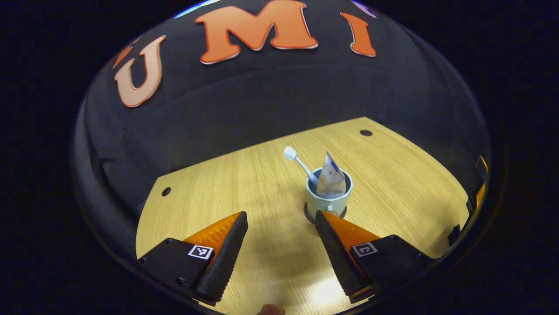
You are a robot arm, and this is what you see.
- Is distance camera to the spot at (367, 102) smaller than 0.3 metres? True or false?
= False
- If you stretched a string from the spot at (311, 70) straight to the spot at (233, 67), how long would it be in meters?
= 0.246
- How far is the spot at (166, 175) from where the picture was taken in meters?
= 0.484
